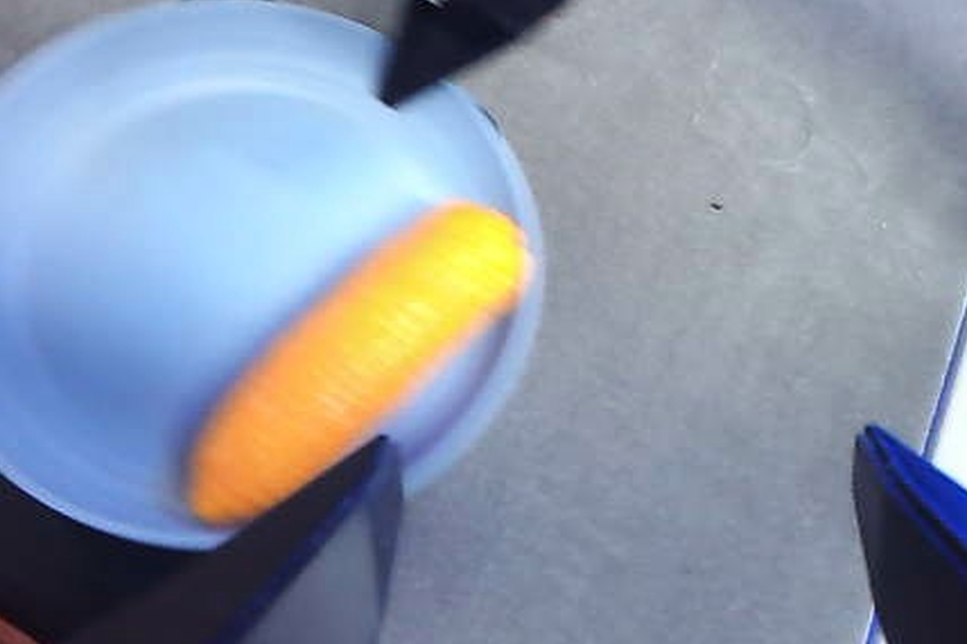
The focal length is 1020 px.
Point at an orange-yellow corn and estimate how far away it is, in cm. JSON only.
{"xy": [430, 290], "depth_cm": 37.5}
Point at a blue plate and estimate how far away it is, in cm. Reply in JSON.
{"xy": [170, 177], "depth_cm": 38.7}
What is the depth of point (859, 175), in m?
0.52
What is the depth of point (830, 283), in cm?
48.8
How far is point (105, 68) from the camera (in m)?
0.39
